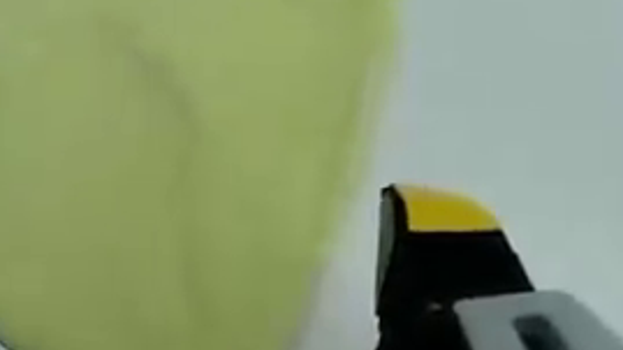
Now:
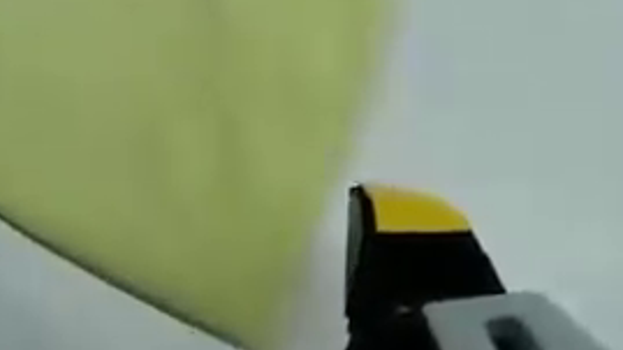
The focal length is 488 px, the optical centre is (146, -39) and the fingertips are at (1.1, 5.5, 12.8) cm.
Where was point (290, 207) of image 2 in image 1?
[256, 328]
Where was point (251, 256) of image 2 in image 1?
out of view
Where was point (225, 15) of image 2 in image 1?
[199, 127]
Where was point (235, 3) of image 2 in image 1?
[210, 115]
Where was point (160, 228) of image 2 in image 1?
[125, 345]
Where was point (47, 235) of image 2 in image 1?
[14, 340]
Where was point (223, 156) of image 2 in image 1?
[190, 278]
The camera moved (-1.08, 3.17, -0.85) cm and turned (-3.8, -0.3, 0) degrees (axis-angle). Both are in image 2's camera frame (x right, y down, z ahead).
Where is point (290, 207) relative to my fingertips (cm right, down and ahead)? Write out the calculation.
Same point in image 1: (256, 328)
Lens distortion: too large to triangulate
Depth by eye ≈ 13.5 cm
Right of the camera ≈ 4.5 cm
Down from the camera ≈ 7.7 cm
From the fingertips = (right, down, depth) − fingertips = (4.5, 7.7, 13.5) − (1.1, 5.5, 12.8) = (3.4, 2.2, 0.7) cm
Between the fingers? no
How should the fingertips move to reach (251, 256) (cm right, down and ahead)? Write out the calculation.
Same point in image 1: out of view, so can't triangulate
Depth by eye ≈ 12.7 cm
Right of the camera ≈ 3.2 cm
Down from the camera ≈ 9.0 cm
From the fingertips = (right, down, depth) − fingertips = (3.2, 9.0, 12.7) − (1.1, 5.5, 12.8) = (2.1, 3.5, -0.1) cm
Between the fingers? no
